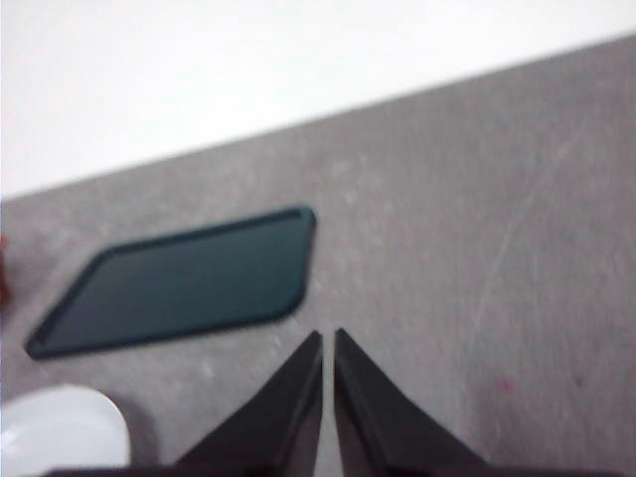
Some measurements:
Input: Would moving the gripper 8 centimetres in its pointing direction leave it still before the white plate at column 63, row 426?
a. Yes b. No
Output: a. Yes
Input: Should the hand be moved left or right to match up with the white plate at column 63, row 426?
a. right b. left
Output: b. left
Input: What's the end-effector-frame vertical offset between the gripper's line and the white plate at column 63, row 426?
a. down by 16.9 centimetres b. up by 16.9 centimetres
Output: a. down by 16.9 centimetres
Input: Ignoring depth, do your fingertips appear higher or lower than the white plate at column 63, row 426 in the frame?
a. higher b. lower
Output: a. higher
